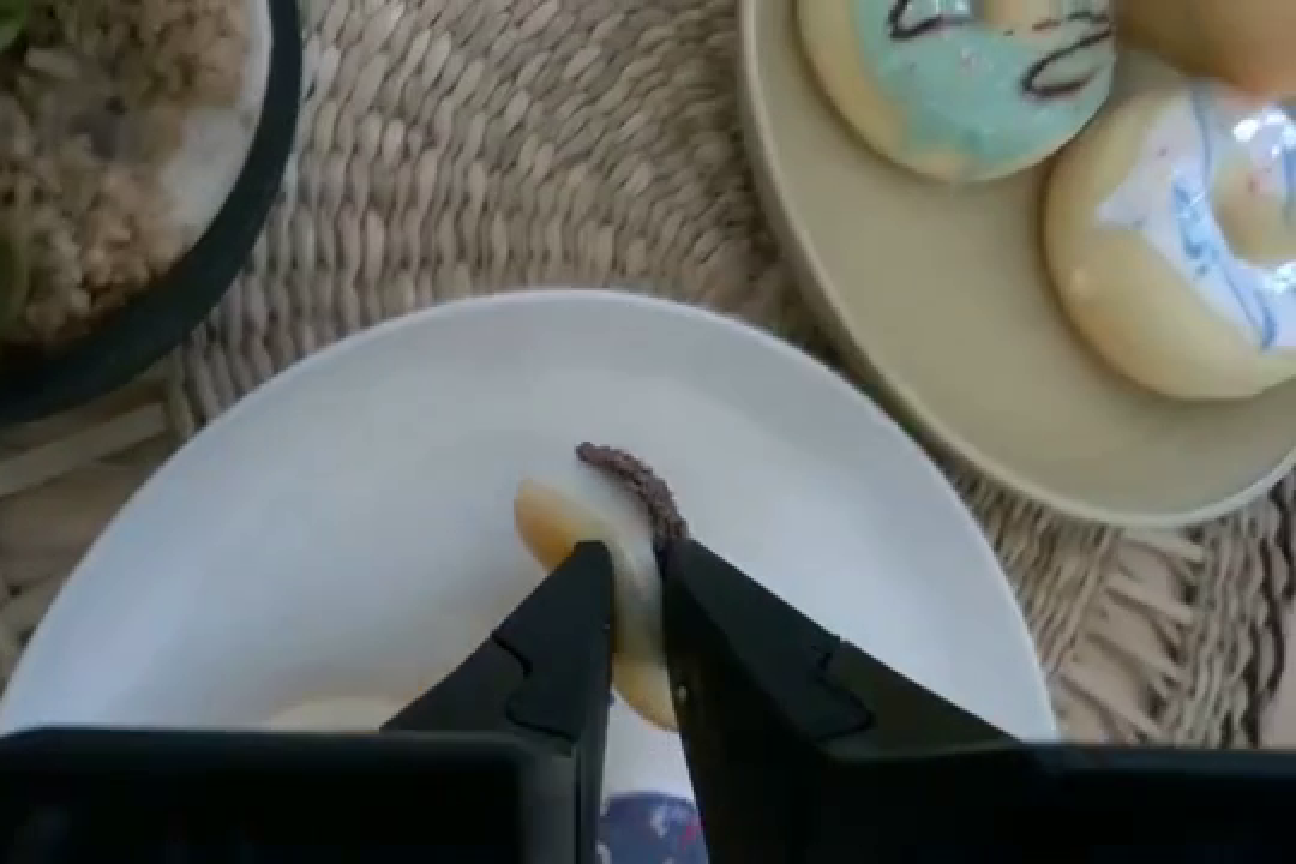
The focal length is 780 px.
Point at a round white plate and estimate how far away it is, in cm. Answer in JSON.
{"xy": [306, 572], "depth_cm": 13.4}
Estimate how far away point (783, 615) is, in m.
0.08
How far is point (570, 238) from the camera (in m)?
0.17
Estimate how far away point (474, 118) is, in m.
0.17
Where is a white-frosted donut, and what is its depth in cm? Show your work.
Position in the image: (1174, 183)
Endpoints: (1172, 90), (1172, 394)
Apparent size = 394 - 90 = 304 px
Real size ≈ 7.6 cm
Depth = focal length · real size / apparent size = 780 · 7.6 / 304 = 19.5 cm
